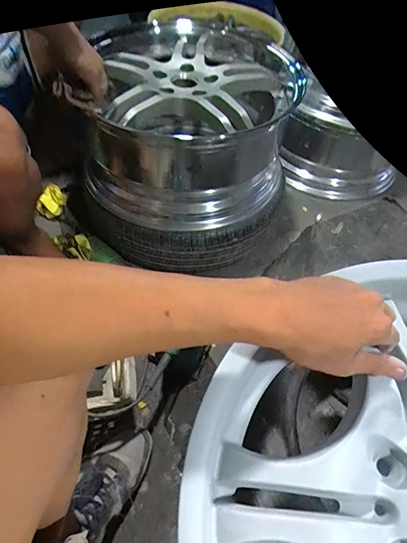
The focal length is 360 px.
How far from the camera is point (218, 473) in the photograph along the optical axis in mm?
327

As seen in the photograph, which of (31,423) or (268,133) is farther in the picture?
(268,133)

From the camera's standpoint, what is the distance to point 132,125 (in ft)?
2.246

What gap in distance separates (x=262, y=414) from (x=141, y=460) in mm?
228

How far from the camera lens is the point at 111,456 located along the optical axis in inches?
23.43

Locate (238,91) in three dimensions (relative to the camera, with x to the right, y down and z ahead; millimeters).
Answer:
(77, -391, 787)

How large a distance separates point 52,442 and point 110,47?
866 millimetres

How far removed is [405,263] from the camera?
393 mm

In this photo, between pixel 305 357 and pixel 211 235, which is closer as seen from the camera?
pixel 305 357

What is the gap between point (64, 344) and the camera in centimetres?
21.8

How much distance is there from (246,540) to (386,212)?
40.80 inches

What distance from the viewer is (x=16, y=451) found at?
0.256 m

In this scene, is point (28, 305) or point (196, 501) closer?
point (28, 305)

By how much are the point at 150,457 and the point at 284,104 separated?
75.1 cm

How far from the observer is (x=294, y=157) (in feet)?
3.701

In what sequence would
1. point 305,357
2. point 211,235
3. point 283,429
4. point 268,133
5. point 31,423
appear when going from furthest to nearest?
point 211,235 → point 268,133 → point 283,429 → point 305,357 → point 31,423

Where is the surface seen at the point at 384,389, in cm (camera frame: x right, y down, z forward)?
(17.0, 11.1, 34.0)

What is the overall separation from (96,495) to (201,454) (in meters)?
0.319

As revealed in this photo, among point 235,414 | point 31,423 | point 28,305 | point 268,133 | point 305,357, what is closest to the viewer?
point 28,305

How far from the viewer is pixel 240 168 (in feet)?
2.557

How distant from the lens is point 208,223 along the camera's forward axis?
2.639 feet

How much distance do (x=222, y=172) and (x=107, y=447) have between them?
1.832 feet

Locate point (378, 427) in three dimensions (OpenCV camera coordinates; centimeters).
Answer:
(15.9, 14.1, 32.8)
